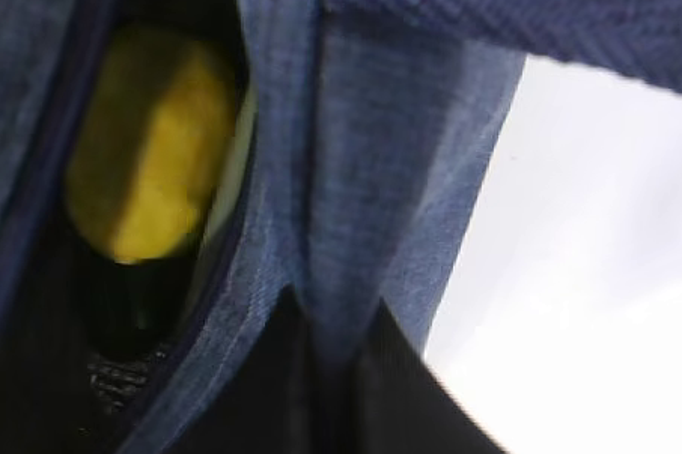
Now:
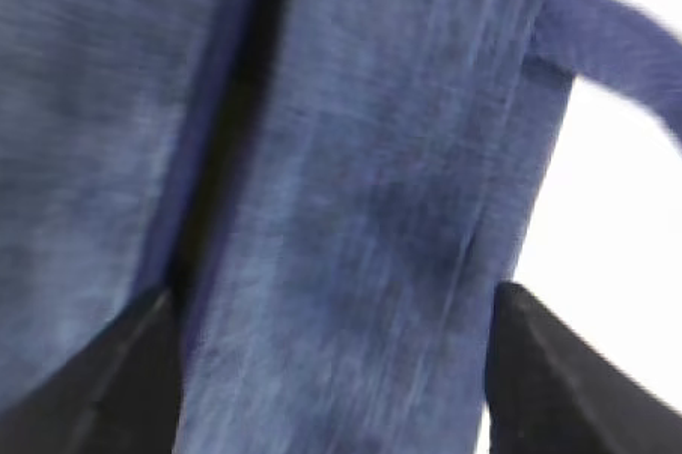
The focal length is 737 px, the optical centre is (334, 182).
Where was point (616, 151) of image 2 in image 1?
[677, 153]
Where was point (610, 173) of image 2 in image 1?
[669, 177]
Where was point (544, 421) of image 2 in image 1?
on the gripper
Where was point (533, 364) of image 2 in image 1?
on the gripper
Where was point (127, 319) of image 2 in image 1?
on the gripper
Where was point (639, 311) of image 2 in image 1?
out of view
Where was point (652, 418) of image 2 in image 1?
on the gripper
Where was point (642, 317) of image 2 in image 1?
out of view
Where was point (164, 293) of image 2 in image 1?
on the gripper
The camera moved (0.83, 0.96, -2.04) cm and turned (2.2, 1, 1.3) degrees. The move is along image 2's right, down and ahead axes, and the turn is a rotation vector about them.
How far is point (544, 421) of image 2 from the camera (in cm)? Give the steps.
Match in image 1: it moves with the camera, so can't triangulate
Estimated depth ≈ 9.1 cm
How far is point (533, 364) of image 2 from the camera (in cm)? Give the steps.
Match in image 1: it moves with the camera, so can't triangulate
Estimated depth ≈ 9.5 cm
